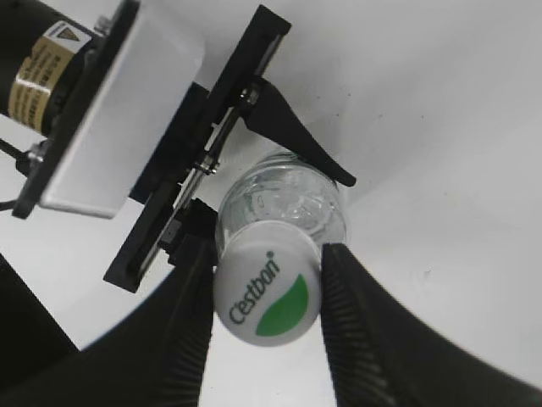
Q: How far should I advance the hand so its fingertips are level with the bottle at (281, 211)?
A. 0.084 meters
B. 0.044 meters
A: B
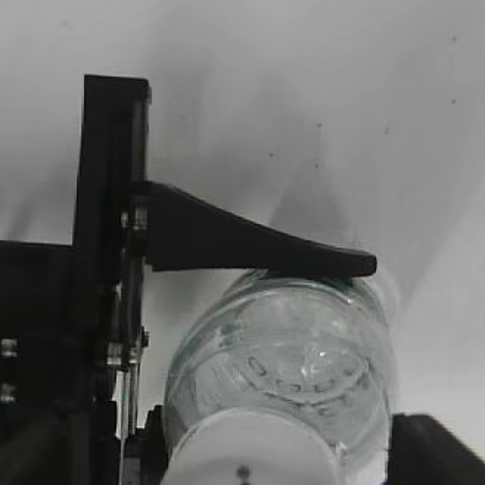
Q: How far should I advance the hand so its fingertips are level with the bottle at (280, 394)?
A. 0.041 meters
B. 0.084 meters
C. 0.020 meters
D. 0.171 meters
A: A
